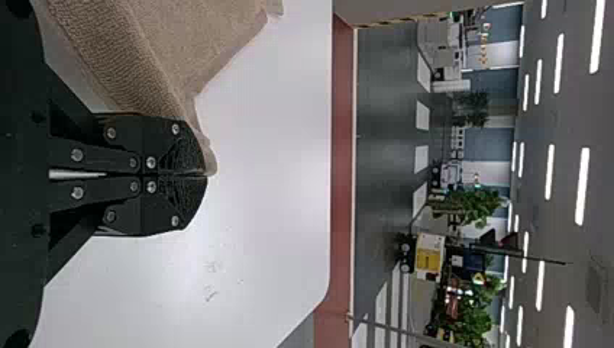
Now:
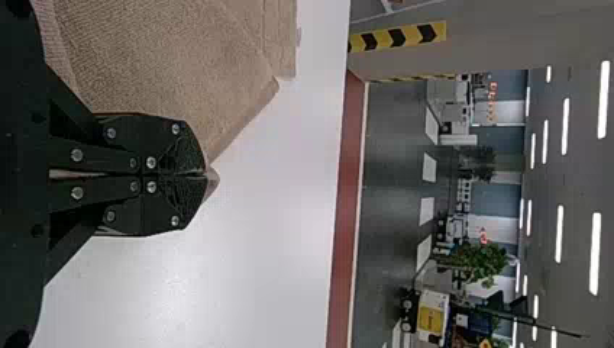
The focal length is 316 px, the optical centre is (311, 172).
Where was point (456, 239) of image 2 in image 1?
[451, 185]
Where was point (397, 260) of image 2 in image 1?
[394, 209]
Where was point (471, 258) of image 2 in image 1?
[465, 202]
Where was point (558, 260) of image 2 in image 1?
[547, 197]
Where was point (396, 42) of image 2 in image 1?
out of view
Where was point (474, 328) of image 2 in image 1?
[468, 267]
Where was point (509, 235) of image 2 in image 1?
[501, 178]
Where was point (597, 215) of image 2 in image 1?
[585, 150]
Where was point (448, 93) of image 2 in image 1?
[439, 37]
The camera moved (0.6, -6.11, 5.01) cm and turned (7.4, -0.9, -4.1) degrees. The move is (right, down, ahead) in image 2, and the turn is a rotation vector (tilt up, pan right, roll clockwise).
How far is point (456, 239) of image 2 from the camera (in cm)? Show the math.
Same point in image 1: (451, 185)
Lens distortion: small
With the camera's turn undone = (451, 185) rotated by (-7.4, 0.9, 4.1) degrees = (456, 237)
Disparity in y = 237 − 239 = -2 px, too small to triangulate
Estimated depth ≈ 864.3 cm
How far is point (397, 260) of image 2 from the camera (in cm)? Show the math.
Same point in image 1: (394, 209)
Lens distortion: small
With the camera's turn undone = (394, 209) rotated by (-7.4, 0.9, 4.1) degrees = (397, 258)
Disparity in y = 258 − 260 = -2 px, too small to triangulate
Estimated depth ≈ 473.1 cm
